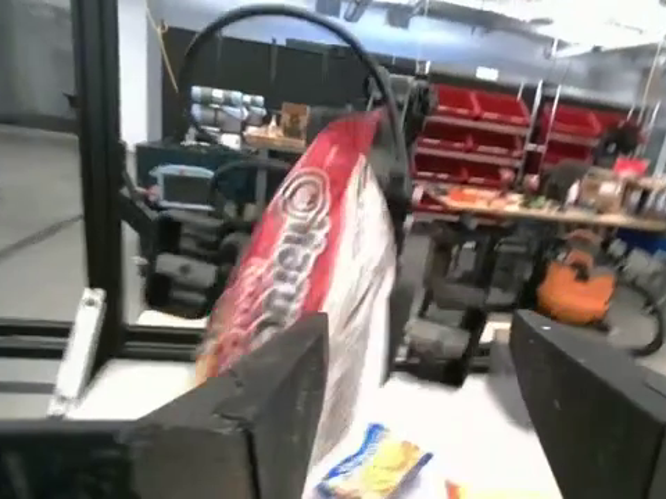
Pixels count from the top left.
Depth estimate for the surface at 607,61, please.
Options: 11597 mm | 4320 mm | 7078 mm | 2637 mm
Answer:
4320 mm
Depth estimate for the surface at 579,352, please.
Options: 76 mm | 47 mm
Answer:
76 mm
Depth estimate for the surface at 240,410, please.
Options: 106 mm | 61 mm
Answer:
61 mm
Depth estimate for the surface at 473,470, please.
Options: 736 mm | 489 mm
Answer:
489 mm
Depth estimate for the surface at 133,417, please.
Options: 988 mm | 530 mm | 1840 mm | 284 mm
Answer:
530 mm
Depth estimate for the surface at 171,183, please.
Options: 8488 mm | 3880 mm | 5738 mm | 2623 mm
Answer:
2623 mm
